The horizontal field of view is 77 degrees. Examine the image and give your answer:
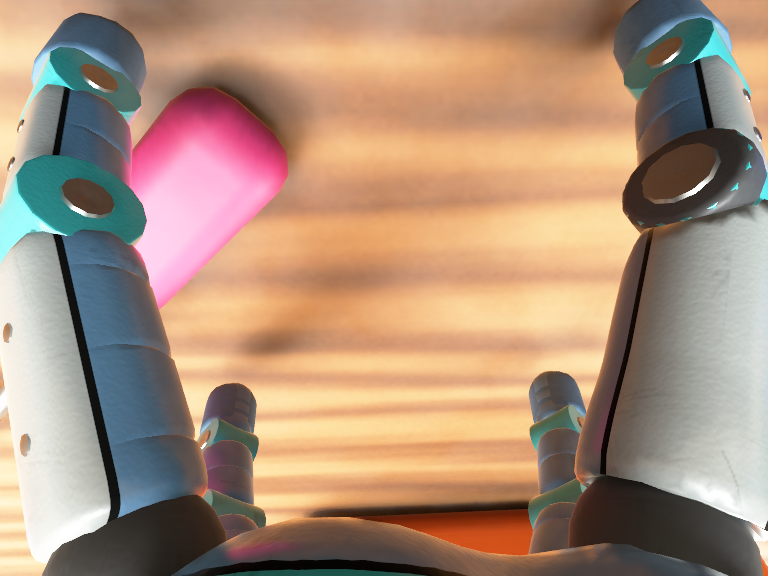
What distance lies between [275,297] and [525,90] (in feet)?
0.304

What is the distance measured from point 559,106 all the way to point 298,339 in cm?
10.6

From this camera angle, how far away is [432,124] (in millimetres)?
120

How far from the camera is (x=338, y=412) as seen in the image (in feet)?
0.630

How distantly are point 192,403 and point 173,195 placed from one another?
10.5 centimetres

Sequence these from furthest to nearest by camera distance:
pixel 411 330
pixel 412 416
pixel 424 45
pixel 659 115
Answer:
pixel 412 416 → pixel 411 330 → pixel 424 45 → pixel 659 115

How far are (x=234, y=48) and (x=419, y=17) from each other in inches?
1.62

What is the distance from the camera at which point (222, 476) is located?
122mm

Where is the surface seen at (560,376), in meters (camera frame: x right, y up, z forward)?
(0.055, -0.028, 0.152)

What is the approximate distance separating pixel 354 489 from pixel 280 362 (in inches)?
3.64

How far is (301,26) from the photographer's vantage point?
0.346 ft

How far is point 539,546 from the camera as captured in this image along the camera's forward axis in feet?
0.327

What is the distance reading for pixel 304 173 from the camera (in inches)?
5.01

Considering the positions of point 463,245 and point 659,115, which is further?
point 463,245

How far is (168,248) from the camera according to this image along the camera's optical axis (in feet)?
0.384

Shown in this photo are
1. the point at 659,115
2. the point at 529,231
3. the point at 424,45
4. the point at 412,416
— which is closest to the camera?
the point at 659,115

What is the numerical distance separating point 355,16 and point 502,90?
38 mm

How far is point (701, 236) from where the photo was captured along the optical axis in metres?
0.053

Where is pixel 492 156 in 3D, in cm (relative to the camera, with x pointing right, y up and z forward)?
(2.8, 3.4, 12.6)

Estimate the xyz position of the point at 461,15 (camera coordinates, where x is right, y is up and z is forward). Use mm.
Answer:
(17, 59, 105)

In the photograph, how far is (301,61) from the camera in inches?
4.33

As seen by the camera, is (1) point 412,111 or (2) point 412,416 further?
(2) point 412,416

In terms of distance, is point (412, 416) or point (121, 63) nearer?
point (121, 63)
